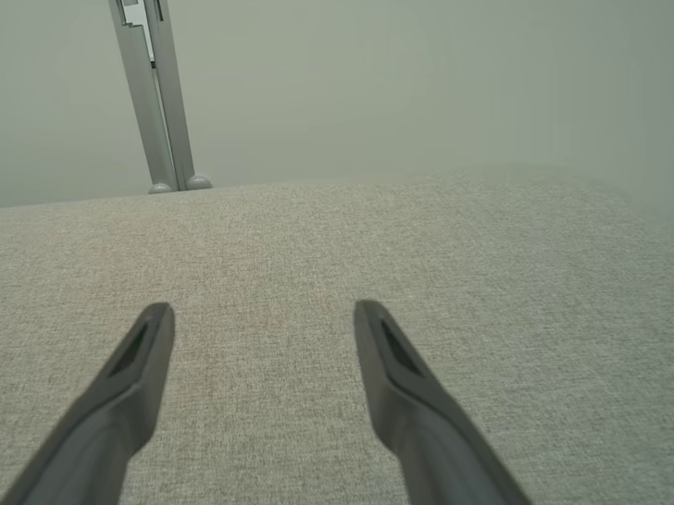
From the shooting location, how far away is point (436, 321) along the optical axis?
0.797ft

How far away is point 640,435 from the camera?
7.78 inches

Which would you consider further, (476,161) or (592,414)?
(476,161)

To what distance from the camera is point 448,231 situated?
322 millimetres

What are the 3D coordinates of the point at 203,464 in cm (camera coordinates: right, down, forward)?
(-5.1, 8.2, 16.6)

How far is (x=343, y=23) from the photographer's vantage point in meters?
0.623

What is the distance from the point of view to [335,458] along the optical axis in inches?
6.86

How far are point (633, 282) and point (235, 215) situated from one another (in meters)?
0.250

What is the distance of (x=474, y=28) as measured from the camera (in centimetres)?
66.2

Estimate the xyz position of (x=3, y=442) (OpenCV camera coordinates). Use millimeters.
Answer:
(-137, 79, 162)

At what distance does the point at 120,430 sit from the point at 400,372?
49 mm

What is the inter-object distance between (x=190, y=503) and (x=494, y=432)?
0.399 ft

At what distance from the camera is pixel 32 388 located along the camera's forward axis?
0.185 meters

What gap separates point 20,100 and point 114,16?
0.587 ft

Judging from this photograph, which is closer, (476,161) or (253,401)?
(253,401)

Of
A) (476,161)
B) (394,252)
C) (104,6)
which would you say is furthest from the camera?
(476,161)

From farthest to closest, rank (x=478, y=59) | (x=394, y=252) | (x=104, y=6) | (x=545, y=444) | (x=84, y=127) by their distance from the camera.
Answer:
(x=478, y=59), (x=84, y=127), (x=104, y=6), (x=394, y=252), (x=545, y=444)

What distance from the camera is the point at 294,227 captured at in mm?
320

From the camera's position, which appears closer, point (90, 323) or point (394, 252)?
point (90, 323)

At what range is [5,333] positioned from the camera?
0.700 feet

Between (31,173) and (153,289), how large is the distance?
0.533 metres

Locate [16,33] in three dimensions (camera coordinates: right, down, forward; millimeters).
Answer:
(-409, -286, 529)

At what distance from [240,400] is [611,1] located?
0.742 meters
